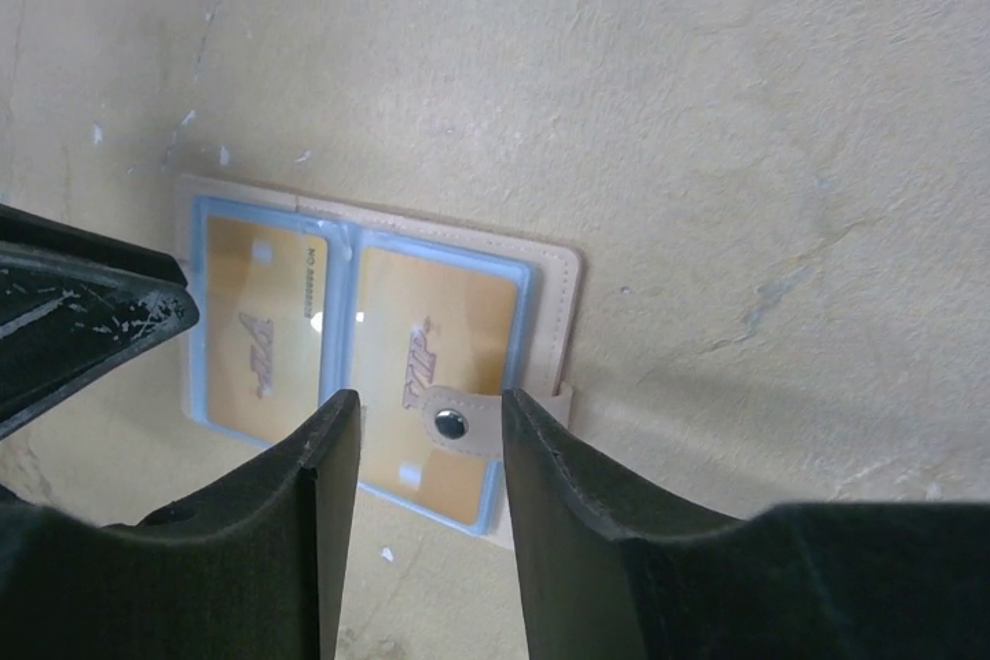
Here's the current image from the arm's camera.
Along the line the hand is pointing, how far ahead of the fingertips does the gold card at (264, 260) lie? 3.2 inches.
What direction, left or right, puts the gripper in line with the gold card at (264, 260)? Left.
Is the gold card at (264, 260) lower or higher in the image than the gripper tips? Higher.
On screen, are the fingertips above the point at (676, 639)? Yes.
